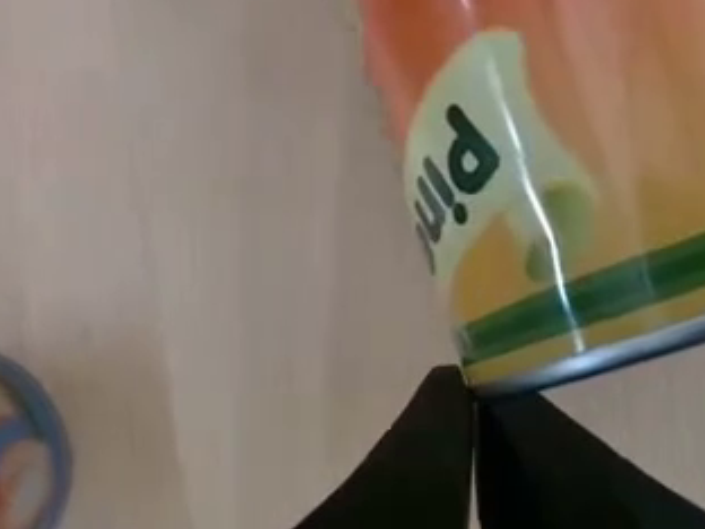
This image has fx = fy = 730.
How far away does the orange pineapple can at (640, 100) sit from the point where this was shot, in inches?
Looks like 3.0 in.
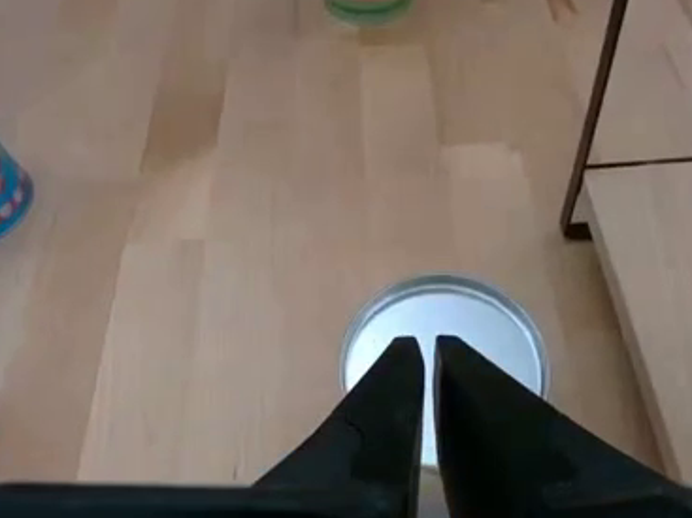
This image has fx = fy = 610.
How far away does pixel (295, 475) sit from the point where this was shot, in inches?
Looks like 2.4 in.
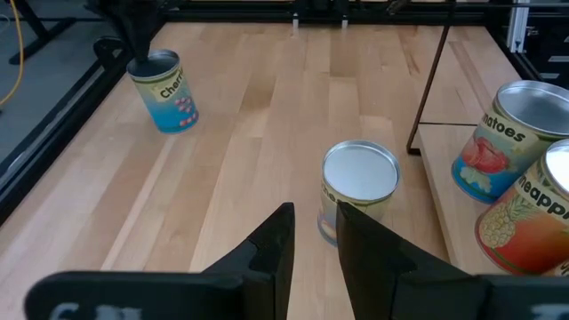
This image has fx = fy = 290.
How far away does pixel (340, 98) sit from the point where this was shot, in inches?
Looks like 18.4 in.
